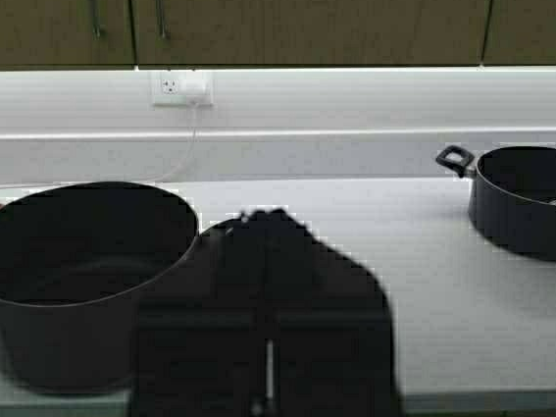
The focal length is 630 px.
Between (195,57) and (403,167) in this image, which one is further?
(403,167)

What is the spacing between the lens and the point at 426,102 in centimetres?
110.0

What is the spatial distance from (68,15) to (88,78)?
377 mm

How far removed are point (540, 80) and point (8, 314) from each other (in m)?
0.923

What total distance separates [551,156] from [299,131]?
0.431 meters

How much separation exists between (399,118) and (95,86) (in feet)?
1.768

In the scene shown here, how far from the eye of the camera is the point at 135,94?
1097 mm

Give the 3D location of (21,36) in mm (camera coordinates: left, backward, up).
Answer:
(300, -727, 201)

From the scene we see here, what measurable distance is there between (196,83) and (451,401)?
67.4 centimetres

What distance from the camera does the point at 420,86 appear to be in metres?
1.087

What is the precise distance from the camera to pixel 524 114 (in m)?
1.109

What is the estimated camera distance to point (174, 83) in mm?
1088

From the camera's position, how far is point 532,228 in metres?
0.898

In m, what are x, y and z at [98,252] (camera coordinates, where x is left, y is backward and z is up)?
(0.251, -0.883, -0.062)

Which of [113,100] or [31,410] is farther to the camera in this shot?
[113,100]

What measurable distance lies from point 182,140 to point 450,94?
48.2 cm

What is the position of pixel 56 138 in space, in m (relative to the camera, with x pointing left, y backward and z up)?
(0.393, -1.113, 0.124)

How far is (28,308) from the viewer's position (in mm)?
599

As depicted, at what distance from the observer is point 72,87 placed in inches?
42.96

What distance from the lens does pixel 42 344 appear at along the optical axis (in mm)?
609

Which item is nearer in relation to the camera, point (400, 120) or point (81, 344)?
point (81, 344)
